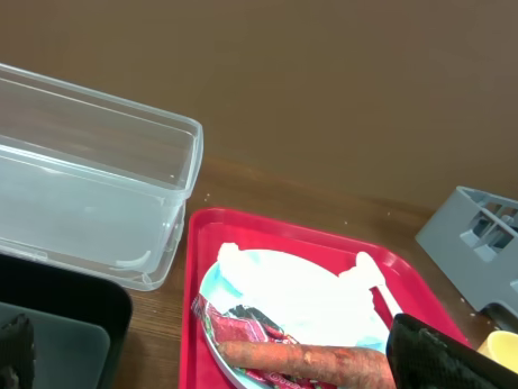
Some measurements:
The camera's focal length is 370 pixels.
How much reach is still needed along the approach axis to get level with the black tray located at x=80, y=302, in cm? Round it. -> The axial distance from the jaws to the black tray located at x=80, y=302 is 14 centimetres.
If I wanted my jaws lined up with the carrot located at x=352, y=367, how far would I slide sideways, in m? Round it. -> Centering the tool tip on the carrot located at x=352, y=367 calls for a sideways translation of 0.11 metres right.
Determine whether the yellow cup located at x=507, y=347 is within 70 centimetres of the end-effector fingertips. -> Yes
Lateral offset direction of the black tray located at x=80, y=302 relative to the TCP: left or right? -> In the photo, the black tray located at x=80, y=302 is found to the left of the gripper.
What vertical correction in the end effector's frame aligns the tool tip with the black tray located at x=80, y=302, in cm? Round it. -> The TCP, moving up or down in the gripper's own frame to center on the black tray located at x=80, y=302, needs to go 11 centimetres down.
